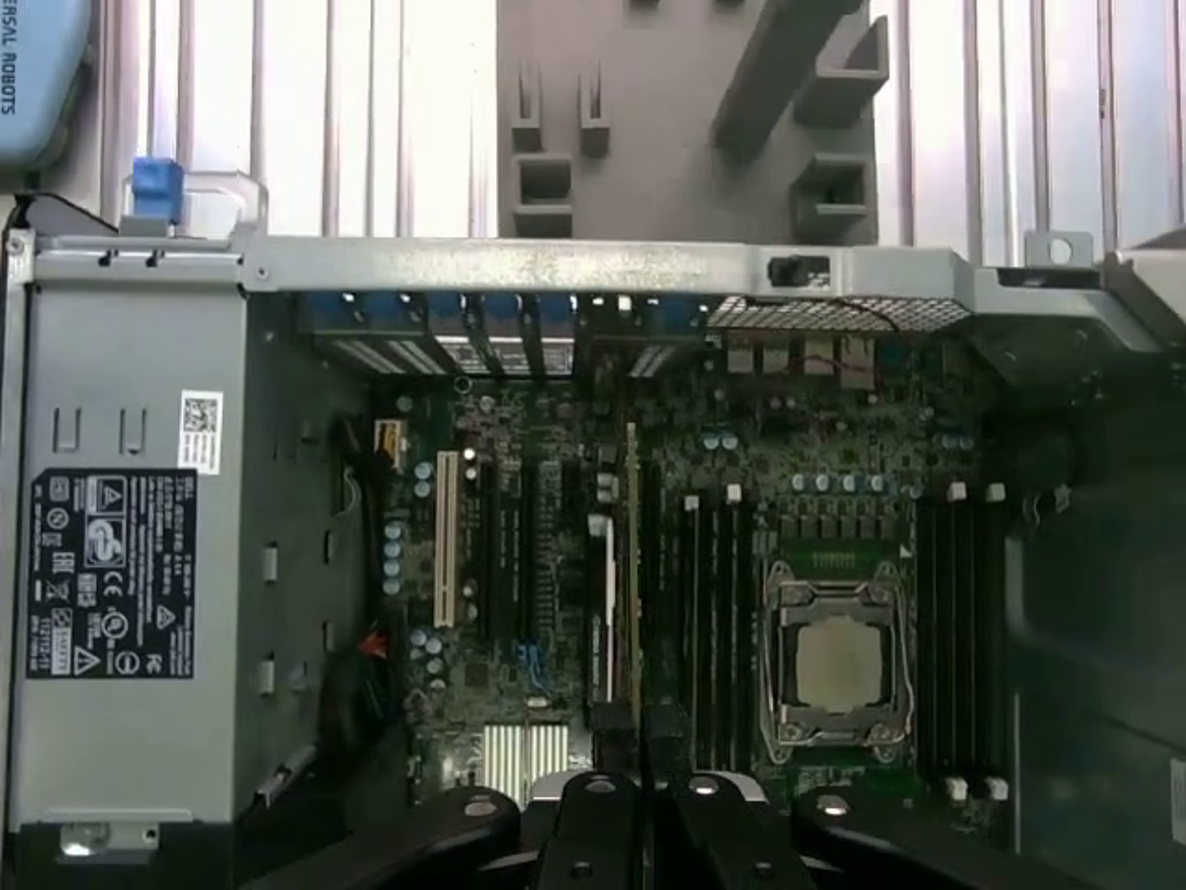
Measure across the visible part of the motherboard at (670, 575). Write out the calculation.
Actual size ~ 27.2 cm
Endpoints: (384, 589), (917, 564)
Size in the image = sqrt((917 - 384)**2 + (589 - 564)**2) = 534 px
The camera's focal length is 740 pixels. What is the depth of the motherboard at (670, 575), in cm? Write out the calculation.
Distance from the camera = focal length * actual size / size in the image = 740 * 27.2 / 534 = 37.7 cm
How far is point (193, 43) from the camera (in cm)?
39.7
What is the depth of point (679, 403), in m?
0.380
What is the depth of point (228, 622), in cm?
22.5
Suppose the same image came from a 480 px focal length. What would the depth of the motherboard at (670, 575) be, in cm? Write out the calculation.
Distance from the camera = focal length * actual size / size in the image = 480 * 27.2 / 534 = 24.4 cm
